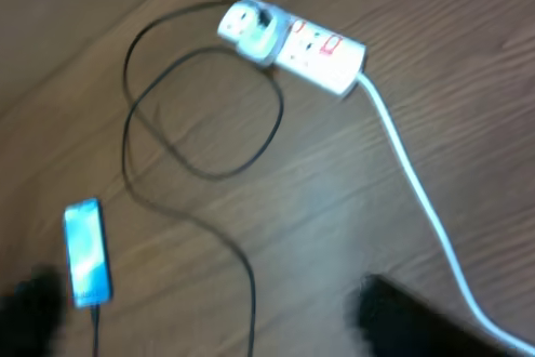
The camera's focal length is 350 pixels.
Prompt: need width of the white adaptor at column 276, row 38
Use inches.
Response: I'd estimate 2.7 in.

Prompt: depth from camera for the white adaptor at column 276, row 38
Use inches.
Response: Roughly 17.2 in.

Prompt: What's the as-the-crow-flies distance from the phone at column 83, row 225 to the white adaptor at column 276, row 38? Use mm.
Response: 410 mm

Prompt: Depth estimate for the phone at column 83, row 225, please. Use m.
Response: I'd say 0.568 m.

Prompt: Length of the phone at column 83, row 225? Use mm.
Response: About 163 mm, I think.

